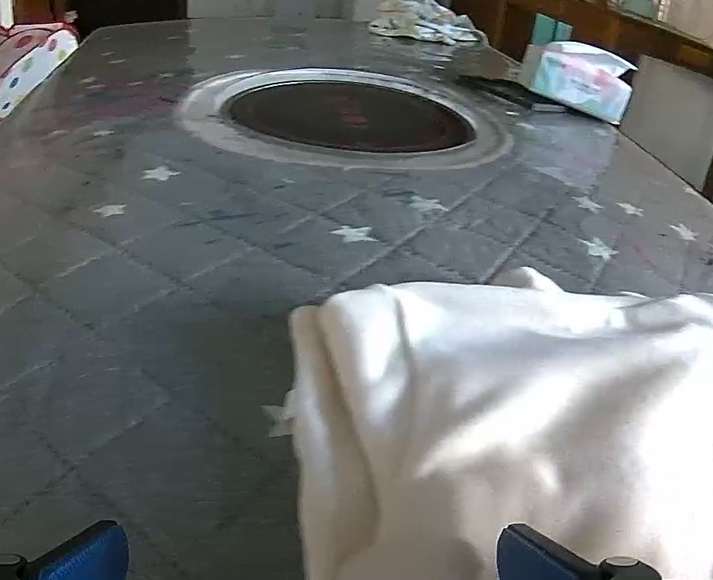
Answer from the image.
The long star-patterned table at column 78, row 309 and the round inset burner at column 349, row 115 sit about 34.9 cm from each other.
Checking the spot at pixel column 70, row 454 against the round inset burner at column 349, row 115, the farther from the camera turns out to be the round inset burner at column 349, row 115.
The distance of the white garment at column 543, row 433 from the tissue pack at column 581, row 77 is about 56.5 cm.
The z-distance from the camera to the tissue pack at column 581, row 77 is 61.7 cm.
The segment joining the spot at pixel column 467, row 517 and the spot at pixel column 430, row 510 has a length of 1.1 cm.
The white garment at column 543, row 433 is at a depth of 18.9 cm.
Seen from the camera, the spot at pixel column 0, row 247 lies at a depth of 29.1 cm.
